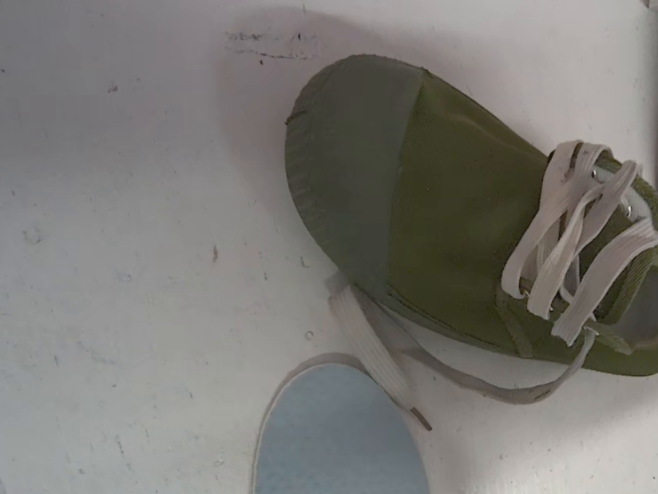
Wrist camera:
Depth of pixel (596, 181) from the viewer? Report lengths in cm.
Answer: 20.3cm
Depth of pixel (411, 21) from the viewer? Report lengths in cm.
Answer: 28.1cm
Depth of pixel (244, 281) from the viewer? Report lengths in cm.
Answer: 24.4cm
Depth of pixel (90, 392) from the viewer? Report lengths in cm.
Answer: 22.3cm
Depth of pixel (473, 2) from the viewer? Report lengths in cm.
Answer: 29.7cm
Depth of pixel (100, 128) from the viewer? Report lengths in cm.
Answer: 23.2cm
